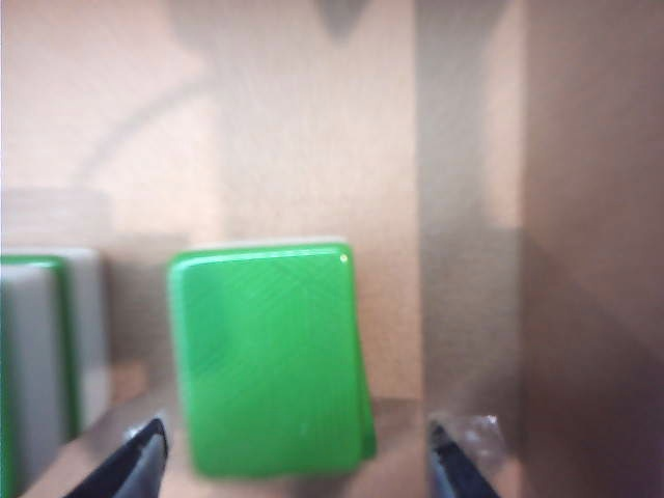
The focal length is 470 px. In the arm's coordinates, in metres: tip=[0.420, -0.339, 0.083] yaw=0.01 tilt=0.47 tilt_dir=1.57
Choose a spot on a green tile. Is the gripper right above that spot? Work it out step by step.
Green tile: at (271, 357)
Where the gripper would land: (294, 438)
Gap right in the picture ≈ -0.004 m
Gap up in the picture ≈ 0.020 m
Picture right, in the arm's axes = (cos(yaw), sin(yaw)) = (cos(0.01), sin(0.01)) = (1.000, 0.010)
Picture up, in the arm's axes = (-sin(yaw), cos(yaw)) = (-0.010, 1.000)
Move = gap right × picture right + gap up × picture up = -0.004 × (1.000, 0.010) + 0.020 × (-0.010, 1.000) = (-0.004, 0.020) m
Target = tip + move = (0.420, -0.339) + (-0.004, 0.020) = (0.416, -0.319) m
Length of the move = √((-0.004)² + 0.020²) = 0.02040 m
Lined up (within 0.02 m)? 0.02040 ≥ 0.02, so no
